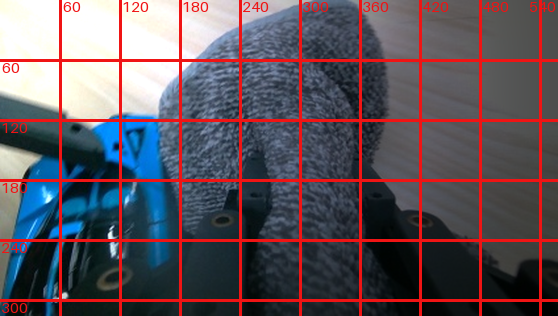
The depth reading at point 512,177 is 11.7 centimeters.
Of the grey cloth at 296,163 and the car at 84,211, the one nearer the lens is the grey cloth.
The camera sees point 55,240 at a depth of 9.3 centimeters.
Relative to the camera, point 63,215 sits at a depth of 10.8 centimeters.
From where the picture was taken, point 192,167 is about 9.6 centimeters away.
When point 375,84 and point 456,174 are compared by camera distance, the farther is point 456,174.
